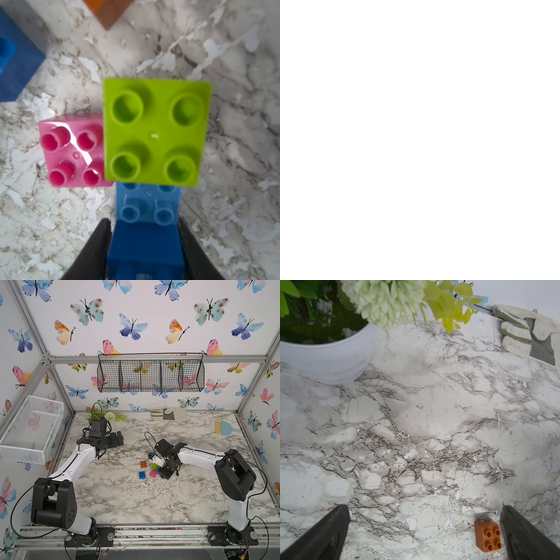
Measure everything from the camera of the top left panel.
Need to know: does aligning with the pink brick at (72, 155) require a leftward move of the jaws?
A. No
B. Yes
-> B
